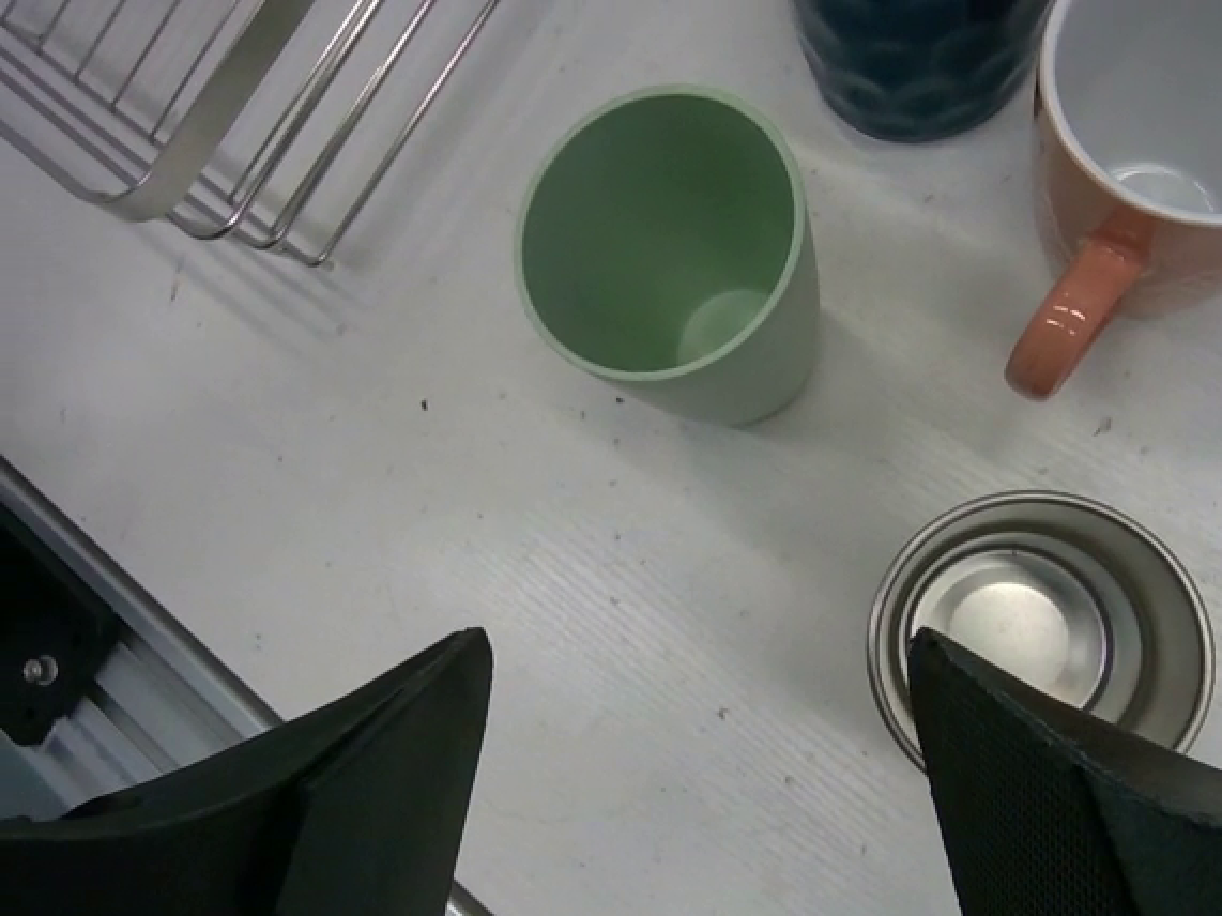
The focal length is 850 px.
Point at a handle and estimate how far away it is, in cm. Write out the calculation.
Location: (1109, 262)
Opposite edges: (1021, 392), (1142, 214)
Size in the image = √((1142 - 1021)² + (392 - 214)²) = 215 px
Actual size ≈ 5.0 cm
Depth = focal length × actual size / size in the image = 850 × 5.0 / 215 = 19.8 cm
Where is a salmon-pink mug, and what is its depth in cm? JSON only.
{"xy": [1205, 123], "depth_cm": 24.5}
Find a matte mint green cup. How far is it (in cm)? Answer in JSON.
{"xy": [668, 272], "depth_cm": 28.8}
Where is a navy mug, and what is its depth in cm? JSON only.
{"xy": [910, 69], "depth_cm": 25.9}
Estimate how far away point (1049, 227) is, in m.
0.240
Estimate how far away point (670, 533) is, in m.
0.312
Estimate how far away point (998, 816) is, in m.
0.103
